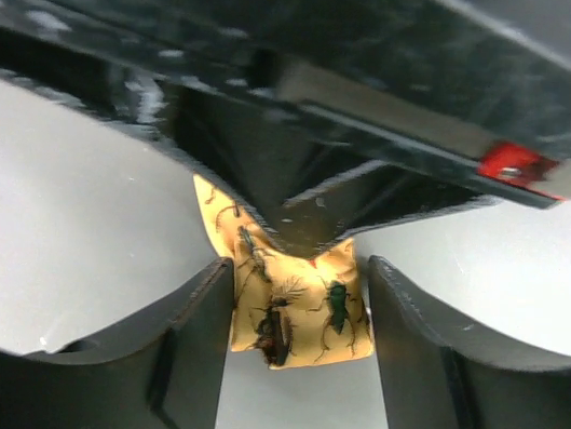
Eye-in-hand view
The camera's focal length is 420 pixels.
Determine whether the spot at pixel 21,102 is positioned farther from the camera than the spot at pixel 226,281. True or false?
True.
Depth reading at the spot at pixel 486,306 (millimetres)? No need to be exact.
150 mm.
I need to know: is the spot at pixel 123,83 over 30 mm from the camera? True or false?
True.
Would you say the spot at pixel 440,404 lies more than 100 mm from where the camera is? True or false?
False.
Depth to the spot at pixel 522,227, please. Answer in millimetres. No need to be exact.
149 mm.
